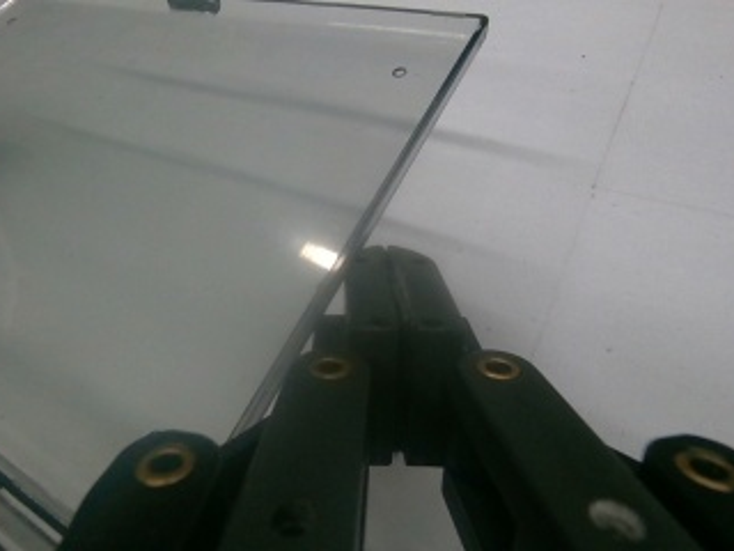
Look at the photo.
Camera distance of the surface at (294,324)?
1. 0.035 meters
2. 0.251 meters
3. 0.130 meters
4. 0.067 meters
3
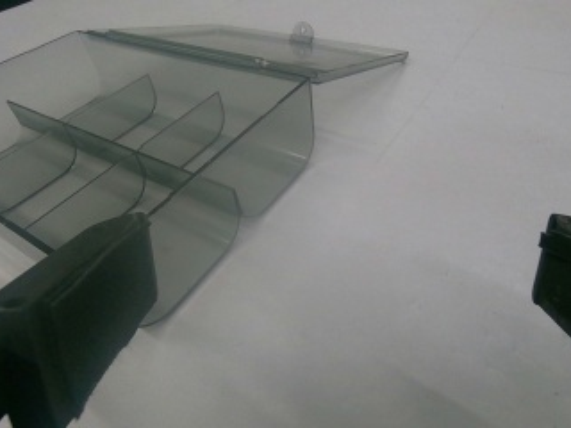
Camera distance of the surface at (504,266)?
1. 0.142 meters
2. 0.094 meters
1
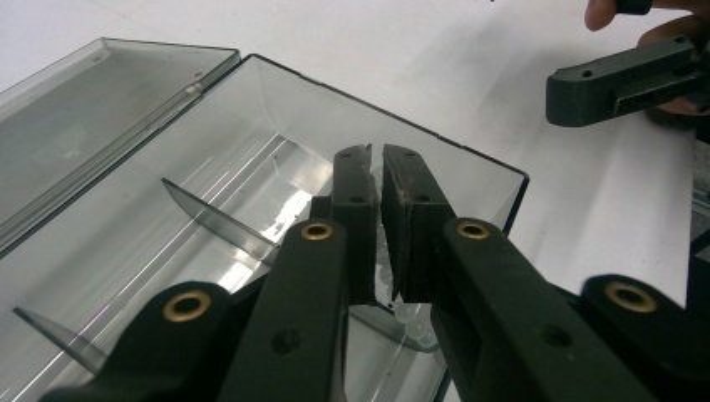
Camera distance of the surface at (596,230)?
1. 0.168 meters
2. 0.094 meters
1
